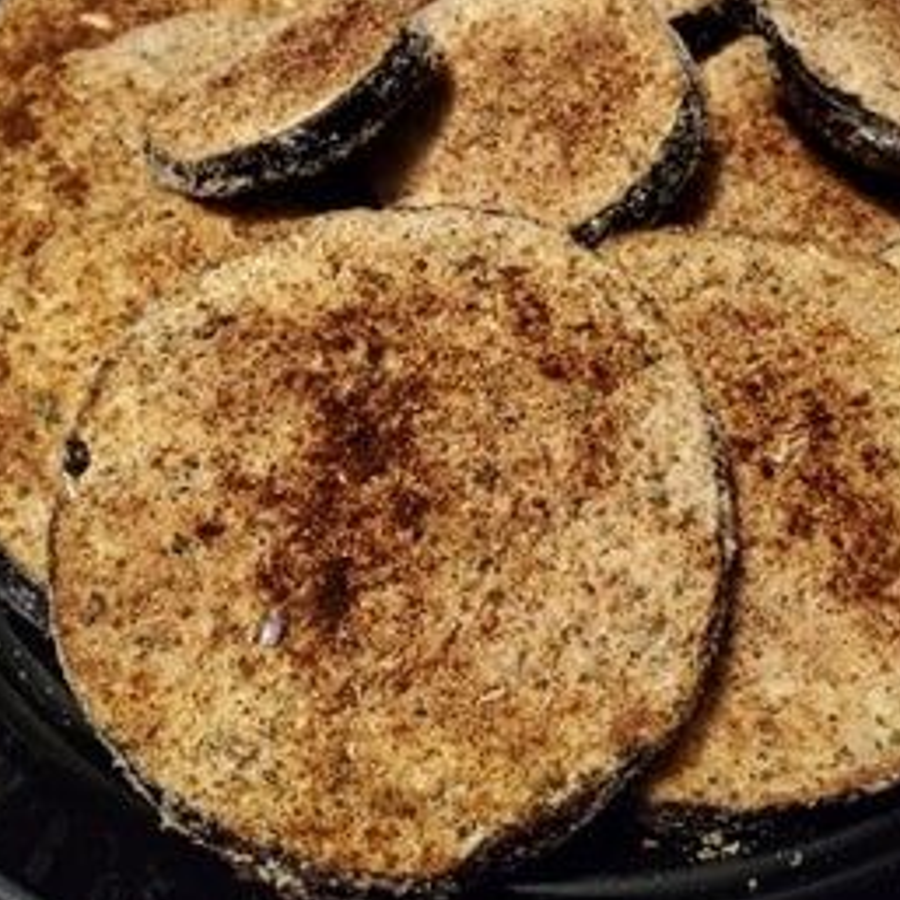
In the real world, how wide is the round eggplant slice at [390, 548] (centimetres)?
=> 9.0
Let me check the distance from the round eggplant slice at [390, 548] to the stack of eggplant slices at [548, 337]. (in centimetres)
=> 3.7
